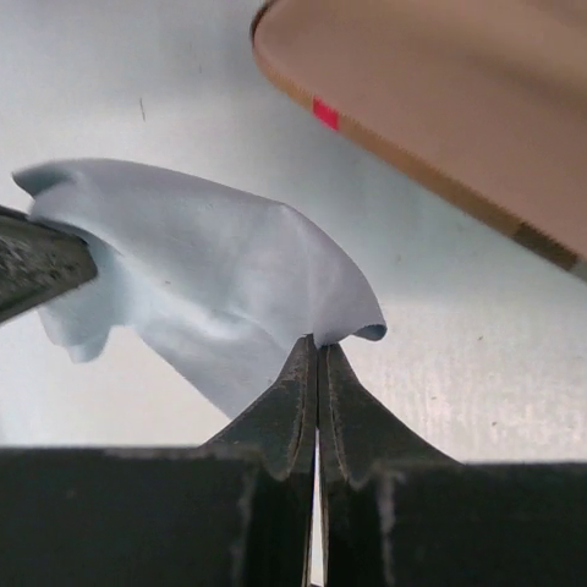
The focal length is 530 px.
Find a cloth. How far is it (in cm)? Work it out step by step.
Location: (226, 278)
Opposite edges: (163, 357), (223, 186)
Span in pixels = sqrt((223 - 163)^2 + (357 - 186)^2) = 181 px
True span: about 5.6 cm
Depth = focal length * true span / span in pixels = 530 * 5.6 / 181 = 16.4 cm
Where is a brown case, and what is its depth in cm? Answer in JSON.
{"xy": [583, 116], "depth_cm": 15.9}
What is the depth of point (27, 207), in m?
0.312
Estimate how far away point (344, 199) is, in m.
0.210
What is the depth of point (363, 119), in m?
0.151
